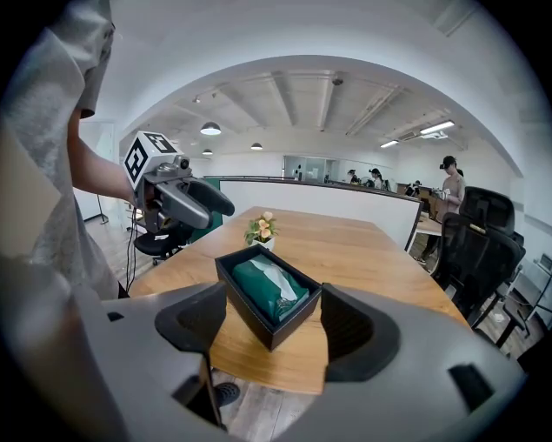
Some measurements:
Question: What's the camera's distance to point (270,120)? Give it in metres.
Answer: 4.794 metres.

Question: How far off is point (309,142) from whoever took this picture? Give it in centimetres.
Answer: 519.1 centimetres.

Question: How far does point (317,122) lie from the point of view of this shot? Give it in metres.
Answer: 4.656 metres.

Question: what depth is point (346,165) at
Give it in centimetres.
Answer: 522.4 centimetres.

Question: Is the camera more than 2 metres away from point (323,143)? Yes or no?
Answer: Yes.

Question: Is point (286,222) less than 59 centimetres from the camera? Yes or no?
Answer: No.

